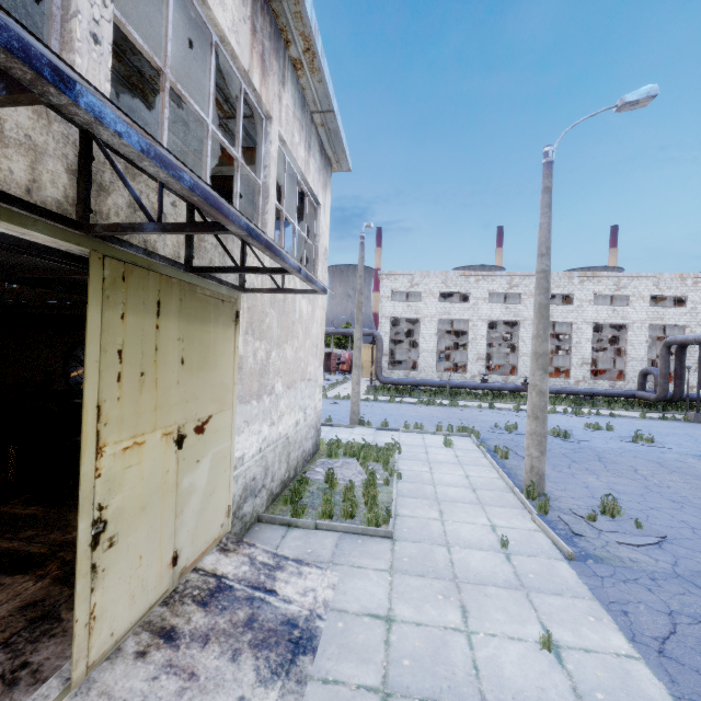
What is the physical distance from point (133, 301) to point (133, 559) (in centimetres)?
271

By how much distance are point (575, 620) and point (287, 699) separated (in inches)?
152

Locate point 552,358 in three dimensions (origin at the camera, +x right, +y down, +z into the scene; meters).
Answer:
(27.75, 1.13, 48.12)

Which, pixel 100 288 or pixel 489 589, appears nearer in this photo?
pixel 100 288

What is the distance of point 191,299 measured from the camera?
14.8 ft

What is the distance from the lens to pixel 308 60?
7930 millimetres

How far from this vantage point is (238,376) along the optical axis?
5934 mm

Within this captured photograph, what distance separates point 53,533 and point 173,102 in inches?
408

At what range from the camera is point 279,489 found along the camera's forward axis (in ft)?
27.1

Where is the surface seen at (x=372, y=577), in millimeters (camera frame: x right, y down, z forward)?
(348, 3521, 5430)

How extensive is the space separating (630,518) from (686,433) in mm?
14910

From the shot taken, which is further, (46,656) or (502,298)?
(502,298)

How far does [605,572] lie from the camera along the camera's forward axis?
5824 millimetres

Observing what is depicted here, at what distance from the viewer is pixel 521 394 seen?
103 feet

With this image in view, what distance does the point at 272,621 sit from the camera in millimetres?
4312

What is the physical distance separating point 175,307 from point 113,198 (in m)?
1.31

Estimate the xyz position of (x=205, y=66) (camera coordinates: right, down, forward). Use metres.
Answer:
(-3.40, -6.65, 8.20)

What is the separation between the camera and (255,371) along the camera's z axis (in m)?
6.63

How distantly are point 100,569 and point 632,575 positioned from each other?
7.60 m

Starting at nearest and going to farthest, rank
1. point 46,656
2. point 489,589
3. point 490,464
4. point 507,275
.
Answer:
point 46,656
point 489,589
point 490,464
point 507,275

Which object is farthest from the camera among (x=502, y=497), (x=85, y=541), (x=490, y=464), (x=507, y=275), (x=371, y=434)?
(x=507, y=275)

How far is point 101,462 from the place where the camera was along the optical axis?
326 cm

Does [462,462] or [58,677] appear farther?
[462,462]
